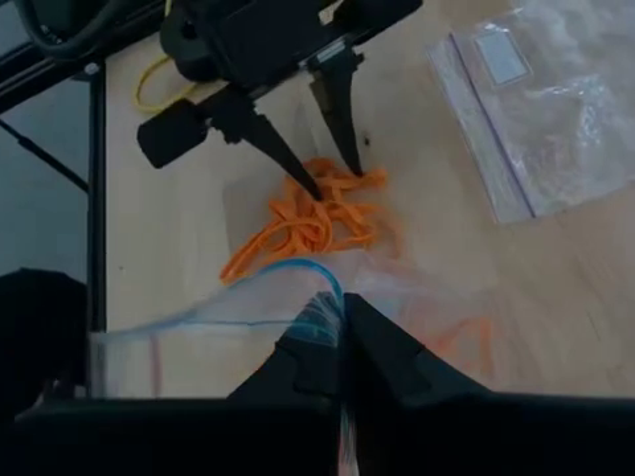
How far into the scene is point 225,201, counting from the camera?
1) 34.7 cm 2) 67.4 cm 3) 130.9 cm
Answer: 1
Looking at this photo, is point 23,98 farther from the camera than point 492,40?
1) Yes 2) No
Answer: 1
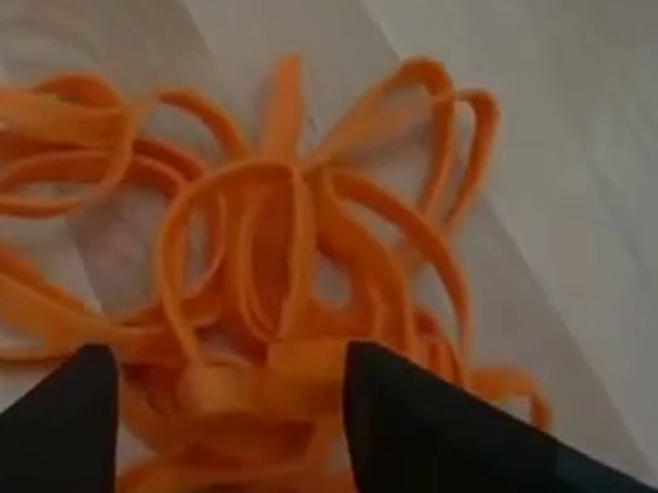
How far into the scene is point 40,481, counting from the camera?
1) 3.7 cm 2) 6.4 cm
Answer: 2
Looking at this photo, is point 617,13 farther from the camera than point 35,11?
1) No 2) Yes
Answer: 2
